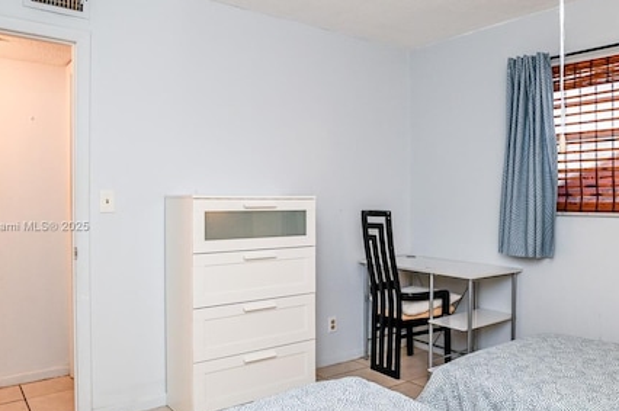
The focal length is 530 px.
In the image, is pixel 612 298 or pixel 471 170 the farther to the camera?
pixel 471 170

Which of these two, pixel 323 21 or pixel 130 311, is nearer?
pixel 130 311

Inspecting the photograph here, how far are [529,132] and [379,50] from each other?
1402 millimetres

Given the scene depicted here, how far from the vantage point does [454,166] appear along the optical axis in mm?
3829

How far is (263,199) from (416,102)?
179cm

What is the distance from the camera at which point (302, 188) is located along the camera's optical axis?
3.63 meters

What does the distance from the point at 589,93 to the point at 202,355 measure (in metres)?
2.67

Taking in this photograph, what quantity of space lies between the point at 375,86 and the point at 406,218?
1061 mm

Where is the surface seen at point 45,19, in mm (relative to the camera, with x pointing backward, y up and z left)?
(-2809, 917, 1290)

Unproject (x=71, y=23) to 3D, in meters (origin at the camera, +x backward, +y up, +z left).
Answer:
(-2.87, 0.92, 1.19)

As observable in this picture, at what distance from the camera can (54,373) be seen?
372 centimetres

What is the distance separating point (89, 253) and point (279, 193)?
1.19 m

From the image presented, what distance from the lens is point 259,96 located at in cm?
346

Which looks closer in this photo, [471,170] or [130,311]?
[130,311]

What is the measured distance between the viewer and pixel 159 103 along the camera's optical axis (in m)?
3.10

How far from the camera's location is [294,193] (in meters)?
3.58

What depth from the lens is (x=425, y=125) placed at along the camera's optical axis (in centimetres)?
407

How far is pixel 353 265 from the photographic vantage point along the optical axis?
12.7ft

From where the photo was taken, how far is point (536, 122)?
3.13 meters

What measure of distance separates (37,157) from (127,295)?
1.35 m

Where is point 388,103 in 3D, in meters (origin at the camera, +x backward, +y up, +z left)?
(-4.09, 0.79, -0.63)
